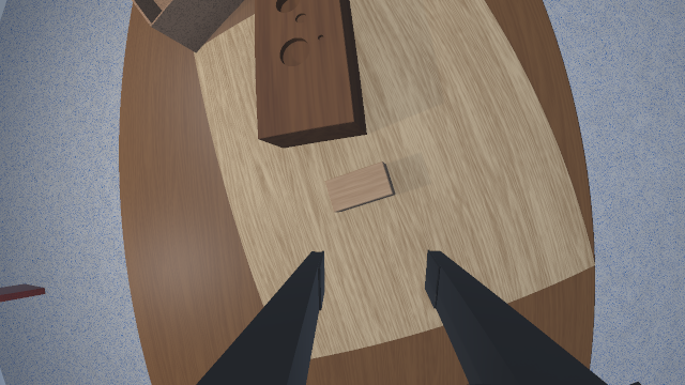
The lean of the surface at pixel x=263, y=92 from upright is 90 deg.
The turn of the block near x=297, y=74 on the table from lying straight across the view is 84 deg.
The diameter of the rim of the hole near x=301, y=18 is 0.4 inches.
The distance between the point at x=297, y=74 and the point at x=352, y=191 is 4.3 inches.
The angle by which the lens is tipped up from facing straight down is 15 deg.
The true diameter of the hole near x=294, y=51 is 1.1 inches.
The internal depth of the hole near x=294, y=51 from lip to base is 0.3 inches.
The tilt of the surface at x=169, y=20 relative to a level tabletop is 90 deg.
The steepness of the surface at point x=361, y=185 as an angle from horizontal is 0 deg.
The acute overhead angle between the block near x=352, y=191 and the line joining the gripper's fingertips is 17 deg.
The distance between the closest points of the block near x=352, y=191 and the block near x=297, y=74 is 1.3 inches.
